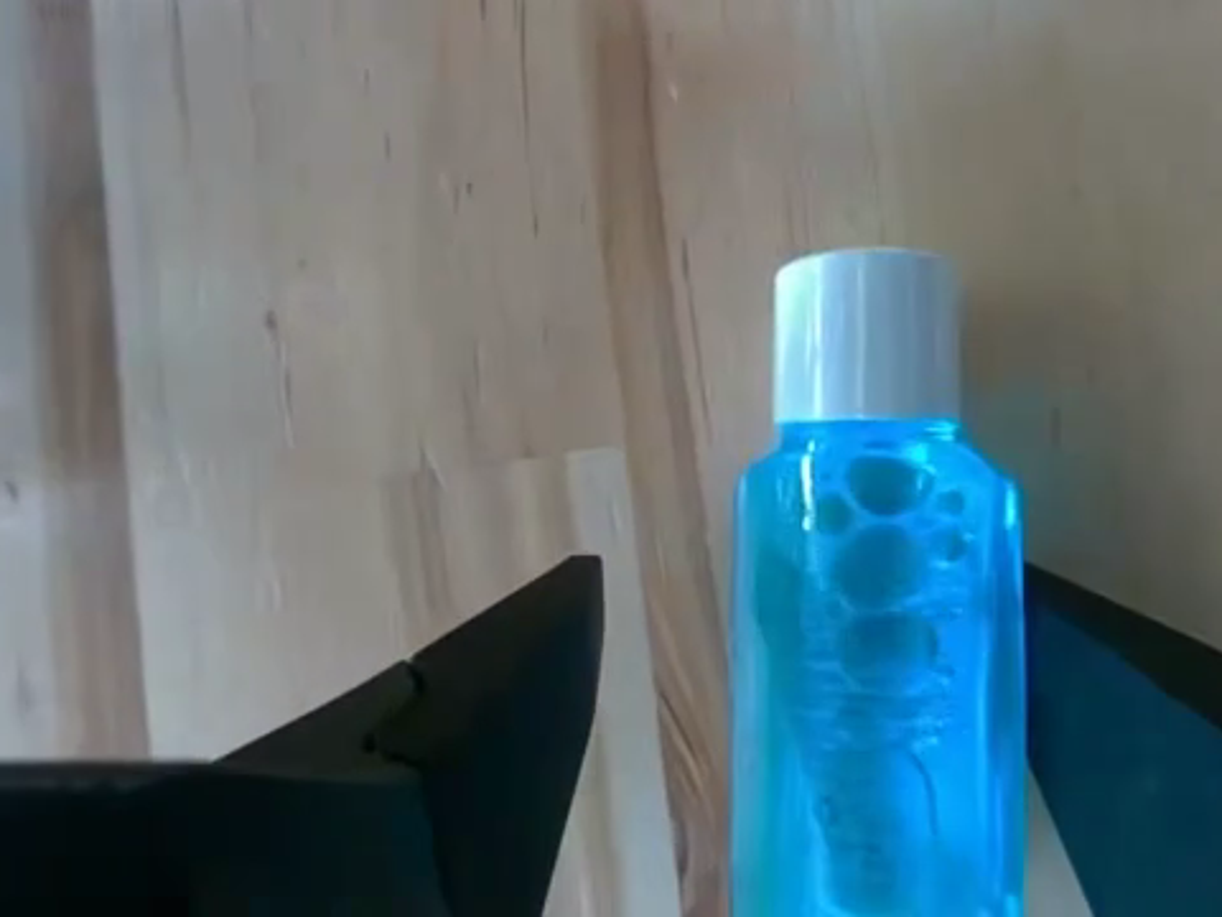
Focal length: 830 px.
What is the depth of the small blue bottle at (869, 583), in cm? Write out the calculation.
Real size ≈ 3.2 cm
Edge pixels: (731, 583), (1022, 583)
Apparent size = 1022 - 731 = 291 px
Depth = focal length × real size / apparent size = 830 × 3.2 / 291 = 9.1 cm
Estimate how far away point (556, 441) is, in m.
0.117
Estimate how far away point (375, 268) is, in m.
0.124
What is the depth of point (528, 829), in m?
0.079
